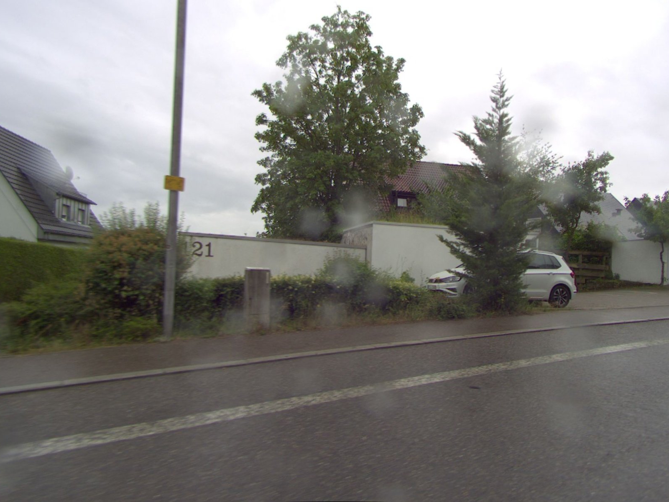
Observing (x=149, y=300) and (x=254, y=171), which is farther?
(x=254, y=171)

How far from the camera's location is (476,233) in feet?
31.7

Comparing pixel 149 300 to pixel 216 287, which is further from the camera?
pixel 216 287

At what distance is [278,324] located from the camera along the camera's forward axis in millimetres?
7234

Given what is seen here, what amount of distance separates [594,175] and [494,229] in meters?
16.5

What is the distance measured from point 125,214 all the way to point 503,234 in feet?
25.5

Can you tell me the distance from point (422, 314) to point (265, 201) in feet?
55.9

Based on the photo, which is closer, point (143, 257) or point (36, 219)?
point (143, 257)

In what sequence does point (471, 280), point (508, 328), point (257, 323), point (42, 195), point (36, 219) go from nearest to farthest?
point (257, 323) → point (508, 328) → point (471, 280) → point (36, 219) → point (42, 195)

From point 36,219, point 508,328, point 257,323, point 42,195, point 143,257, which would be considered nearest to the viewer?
point 143,257

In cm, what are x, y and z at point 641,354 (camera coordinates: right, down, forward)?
(465, 150, 618)

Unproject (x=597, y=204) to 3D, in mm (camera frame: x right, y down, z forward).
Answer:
(14034, -2391, 21864)

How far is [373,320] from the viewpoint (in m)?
8.01

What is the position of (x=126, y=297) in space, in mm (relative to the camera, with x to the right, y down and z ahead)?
(-3438, 731, 6828)

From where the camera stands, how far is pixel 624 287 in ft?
64.1

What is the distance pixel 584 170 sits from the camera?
21.3 meters

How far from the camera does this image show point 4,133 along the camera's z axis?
24.1 meters

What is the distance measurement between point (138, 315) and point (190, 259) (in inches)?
46.9

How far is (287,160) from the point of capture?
17.3 m

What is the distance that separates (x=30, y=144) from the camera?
26.9 m

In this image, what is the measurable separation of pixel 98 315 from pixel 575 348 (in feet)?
24.2

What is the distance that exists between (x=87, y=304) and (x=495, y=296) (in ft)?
26.8

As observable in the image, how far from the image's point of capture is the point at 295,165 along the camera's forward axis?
1728 centimetres
